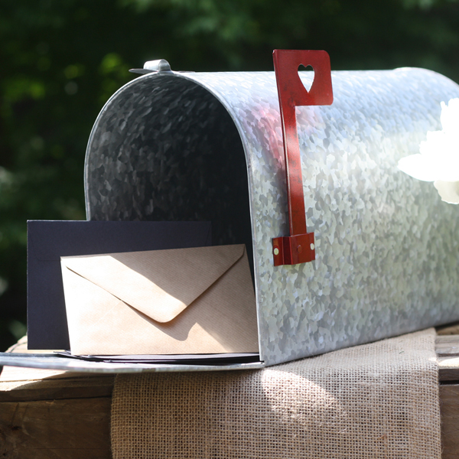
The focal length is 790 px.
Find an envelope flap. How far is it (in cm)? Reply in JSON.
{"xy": [157, 275], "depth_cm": 81.6}
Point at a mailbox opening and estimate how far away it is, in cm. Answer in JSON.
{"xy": [169, 159], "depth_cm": 93.9}
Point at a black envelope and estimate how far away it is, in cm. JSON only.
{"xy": [88, 243], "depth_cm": 83.7}
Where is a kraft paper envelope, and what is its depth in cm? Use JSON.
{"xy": [161, 301], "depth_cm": 78.5}
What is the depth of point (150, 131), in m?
0.90
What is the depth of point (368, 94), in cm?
86.9
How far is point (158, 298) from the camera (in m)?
0.79
